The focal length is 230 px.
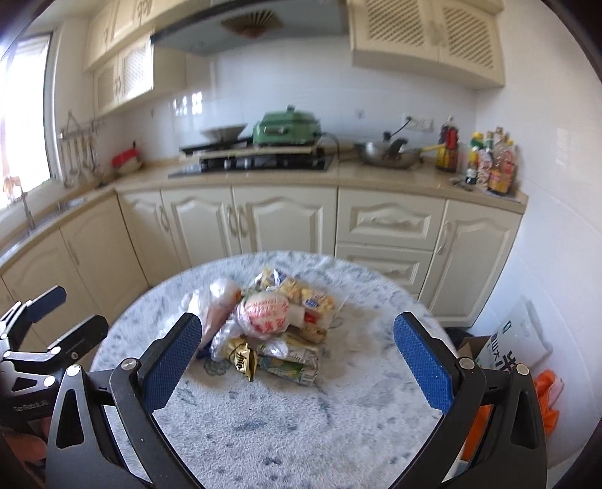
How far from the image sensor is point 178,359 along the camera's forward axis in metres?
0.08

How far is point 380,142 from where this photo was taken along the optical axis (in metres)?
0.86

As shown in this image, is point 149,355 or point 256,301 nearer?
point 149,355

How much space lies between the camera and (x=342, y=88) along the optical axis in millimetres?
1018

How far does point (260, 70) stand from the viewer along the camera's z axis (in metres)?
1.04

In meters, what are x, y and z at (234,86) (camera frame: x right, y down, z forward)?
(-0.365, -0.959, 1.115)

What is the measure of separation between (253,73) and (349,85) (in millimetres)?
557

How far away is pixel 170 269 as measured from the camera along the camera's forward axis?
1.19 m

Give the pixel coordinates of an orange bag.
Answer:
[549,395]

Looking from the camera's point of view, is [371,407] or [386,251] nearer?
[371,407]

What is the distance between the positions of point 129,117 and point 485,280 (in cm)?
257.6

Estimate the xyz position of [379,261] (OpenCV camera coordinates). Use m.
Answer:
(0.327, 0.055, 0.868)

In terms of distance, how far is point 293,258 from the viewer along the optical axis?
0.48m

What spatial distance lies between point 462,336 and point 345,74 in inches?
58.82

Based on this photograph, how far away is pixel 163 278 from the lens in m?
1.25

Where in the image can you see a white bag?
[516,339]

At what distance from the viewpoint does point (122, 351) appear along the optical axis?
0.27 meters

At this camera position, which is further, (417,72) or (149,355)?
(417,72)

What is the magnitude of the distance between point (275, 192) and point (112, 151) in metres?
1.55
